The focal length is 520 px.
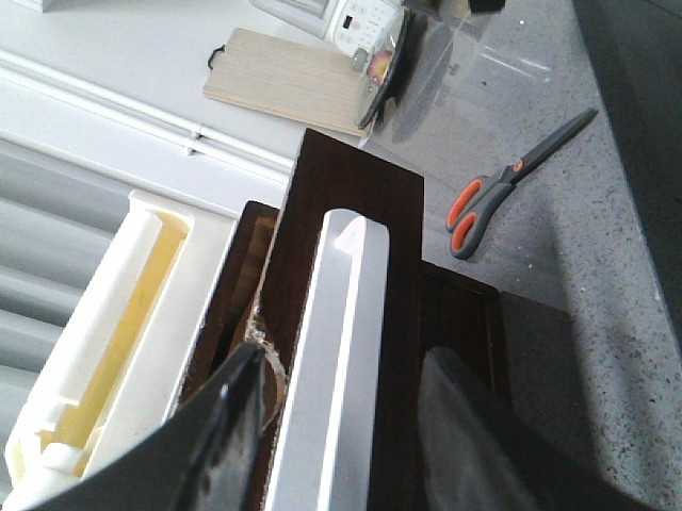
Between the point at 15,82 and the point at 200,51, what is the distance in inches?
16.72

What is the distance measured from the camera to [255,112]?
125.5cm

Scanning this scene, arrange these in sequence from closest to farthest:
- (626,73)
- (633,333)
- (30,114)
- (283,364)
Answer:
1. (283,364)
2. (633,333)
3. (626,73)
4. (30,114)

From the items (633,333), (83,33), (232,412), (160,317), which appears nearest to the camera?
(232,412)

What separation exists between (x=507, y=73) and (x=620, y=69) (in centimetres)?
17.0

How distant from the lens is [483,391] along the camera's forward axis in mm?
93

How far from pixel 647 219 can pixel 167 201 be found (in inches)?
11.65

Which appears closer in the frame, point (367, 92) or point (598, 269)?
point (598, 269)

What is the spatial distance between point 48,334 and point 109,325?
0.55 meters

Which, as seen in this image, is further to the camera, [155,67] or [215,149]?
[155,67]

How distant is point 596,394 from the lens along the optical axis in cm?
28.4

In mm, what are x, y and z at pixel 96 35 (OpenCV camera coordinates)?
(-575, -466, 1245)

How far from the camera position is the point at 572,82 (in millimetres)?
420

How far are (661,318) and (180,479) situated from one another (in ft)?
0.87

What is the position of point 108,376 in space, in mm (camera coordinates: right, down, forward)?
(-123, 75, 279)

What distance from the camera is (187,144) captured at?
1120 millimetres

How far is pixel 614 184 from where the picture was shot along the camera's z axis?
1.077ft

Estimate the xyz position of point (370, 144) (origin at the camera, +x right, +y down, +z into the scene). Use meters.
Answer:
(0.062, -0.194, 1.133)

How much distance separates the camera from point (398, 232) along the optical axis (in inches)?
10.96

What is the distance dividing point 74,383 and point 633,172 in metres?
0.33

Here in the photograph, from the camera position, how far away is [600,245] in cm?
32.2

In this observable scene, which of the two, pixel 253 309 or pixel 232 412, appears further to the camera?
pixel 253 309

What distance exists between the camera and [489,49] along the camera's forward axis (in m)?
0.63
